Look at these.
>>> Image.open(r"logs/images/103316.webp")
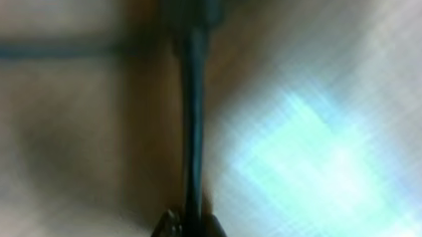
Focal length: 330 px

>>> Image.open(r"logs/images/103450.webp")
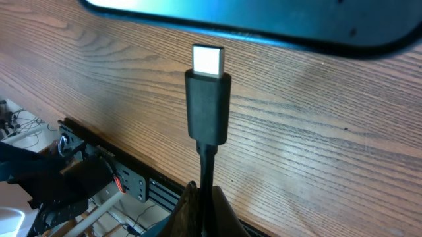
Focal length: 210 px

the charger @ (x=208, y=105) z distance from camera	7.3 cm
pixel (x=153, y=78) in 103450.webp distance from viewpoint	29.6 cm
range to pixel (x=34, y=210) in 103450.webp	26.4 cm
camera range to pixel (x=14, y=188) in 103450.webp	26.5 cm
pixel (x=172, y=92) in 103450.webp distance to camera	29.0 cm
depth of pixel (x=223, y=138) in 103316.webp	8.7 cm
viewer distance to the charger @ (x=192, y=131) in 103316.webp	8.5 cm
